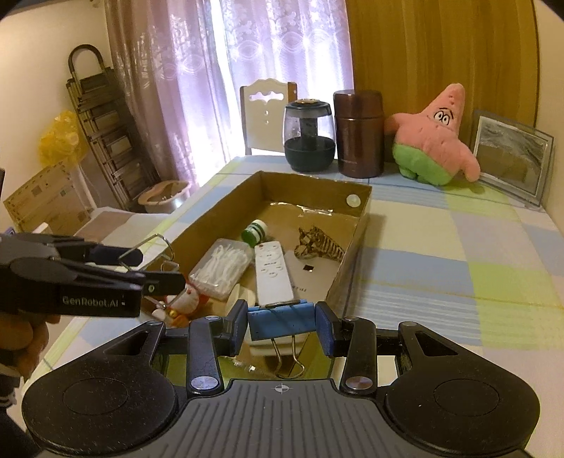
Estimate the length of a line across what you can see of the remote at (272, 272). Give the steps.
Real span: about 3.8 cm
Opposite edges: (256, 276), (286, 269)
Span in the image = sqrt((286 - 256)^2 + (276 - 269)^2) = 31 px
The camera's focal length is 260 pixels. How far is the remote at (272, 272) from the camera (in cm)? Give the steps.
Depth = focal length * real span / span in the image = 260 * 3.8 / 31 = 31.9 cm
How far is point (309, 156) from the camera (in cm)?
58.3
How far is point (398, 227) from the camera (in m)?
0.409
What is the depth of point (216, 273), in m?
0.335
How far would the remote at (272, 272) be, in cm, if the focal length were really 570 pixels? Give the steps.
Depth = focal length * real span / span in the image = 570 * 3.8 / 31 = 69.9 cm
